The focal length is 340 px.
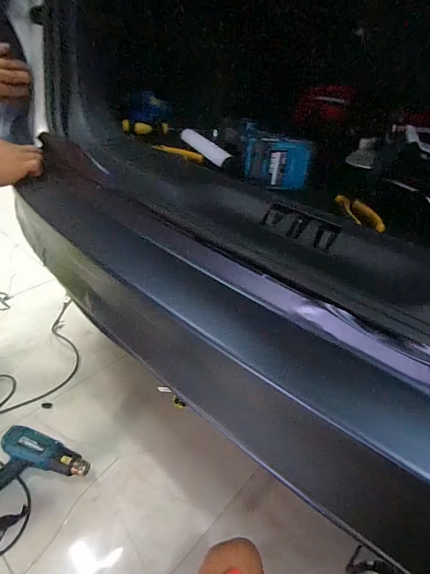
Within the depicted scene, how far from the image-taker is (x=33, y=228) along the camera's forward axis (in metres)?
0.68

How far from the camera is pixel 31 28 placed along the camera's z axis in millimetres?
720

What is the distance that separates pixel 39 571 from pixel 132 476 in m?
0.26

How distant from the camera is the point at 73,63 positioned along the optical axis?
28.26 inches

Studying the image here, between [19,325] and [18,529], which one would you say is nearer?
[18,529]

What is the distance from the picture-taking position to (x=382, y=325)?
0.999 ft

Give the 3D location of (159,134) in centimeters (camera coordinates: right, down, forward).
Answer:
(-13.3, -37.3, 87.5)

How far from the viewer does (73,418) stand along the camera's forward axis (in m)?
1.02

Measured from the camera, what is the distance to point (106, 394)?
3.537 ft

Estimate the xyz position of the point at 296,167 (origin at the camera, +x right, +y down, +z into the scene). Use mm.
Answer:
(141, -201, 581)

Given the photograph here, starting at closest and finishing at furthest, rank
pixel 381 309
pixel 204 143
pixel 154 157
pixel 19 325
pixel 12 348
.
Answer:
pixel 381 309 → pixel 154 157 → pixel 204 143 → pixel 12 348 → pixel 19 325

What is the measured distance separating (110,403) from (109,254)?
73.8cm

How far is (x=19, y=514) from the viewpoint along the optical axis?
791 millimetres

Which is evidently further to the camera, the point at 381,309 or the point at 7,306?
the point at 7,306

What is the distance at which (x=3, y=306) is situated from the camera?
1423mm

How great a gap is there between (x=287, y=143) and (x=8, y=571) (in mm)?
1017

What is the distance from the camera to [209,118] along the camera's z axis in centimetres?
86.7

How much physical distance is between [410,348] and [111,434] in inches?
36.23

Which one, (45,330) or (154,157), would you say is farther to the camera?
(45,330)

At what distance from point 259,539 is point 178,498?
0.728 ft

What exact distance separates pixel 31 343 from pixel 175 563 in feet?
2.80

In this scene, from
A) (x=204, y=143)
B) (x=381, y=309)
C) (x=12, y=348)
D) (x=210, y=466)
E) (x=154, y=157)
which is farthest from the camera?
(x=12, y=348)

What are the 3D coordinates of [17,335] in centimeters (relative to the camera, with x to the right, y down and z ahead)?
(-70.6, 18.1, 124.9)
